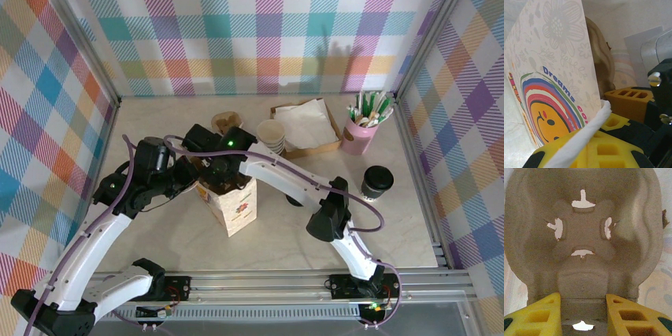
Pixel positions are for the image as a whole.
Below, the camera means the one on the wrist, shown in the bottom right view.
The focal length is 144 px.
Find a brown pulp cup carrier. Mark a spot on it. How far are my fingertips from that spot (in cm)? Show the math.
Where the fingertips would meet: at (584, 303), depth ≈ 9.3 cm
Brown pulp cup carrier: at (583, 226), depth ≈ 13.2 cm
Ahead = object depth − fingertip depth = 13.2 − 9.3 = 3.9 cm
Right of the fingertips ≈ 0.0 cm
Down from the fingertips ≈ -5.5 cm
Distance = √(ahead² + right² + down²) = √(3.9² + 0.0² + (-5.5)²) = 6.7 cm
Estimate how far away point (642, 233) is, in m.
0.092
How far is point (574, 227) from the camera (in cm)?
13.1
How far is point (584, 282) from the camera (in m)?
0.089
